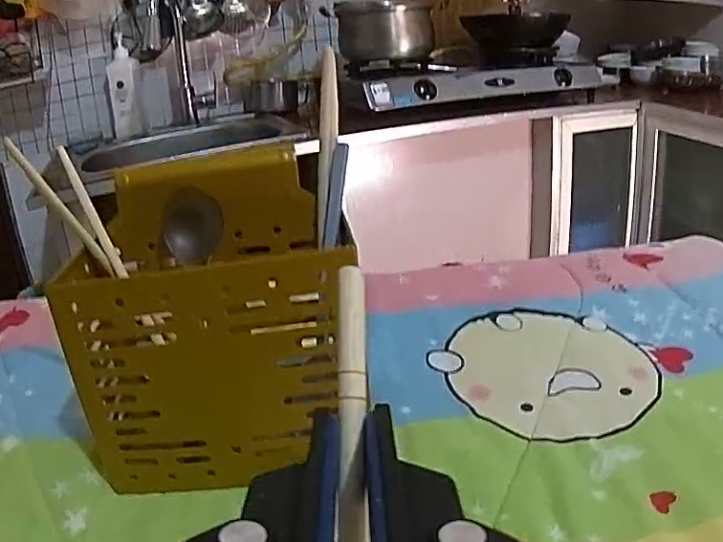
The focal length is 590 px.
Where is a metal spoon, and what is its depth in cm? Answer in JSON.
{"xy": [193, 216], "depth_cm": 32.2}
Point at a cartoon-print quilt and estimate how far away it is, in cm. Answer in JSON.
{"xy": [667, 406], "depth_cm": 30.7}
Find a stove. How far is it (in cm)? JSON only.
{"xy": [401, 87], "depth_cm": 126.6}
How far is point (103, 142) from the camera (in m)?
1.400
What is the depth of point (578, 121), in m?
1.402
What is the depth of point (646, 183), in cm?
150.2
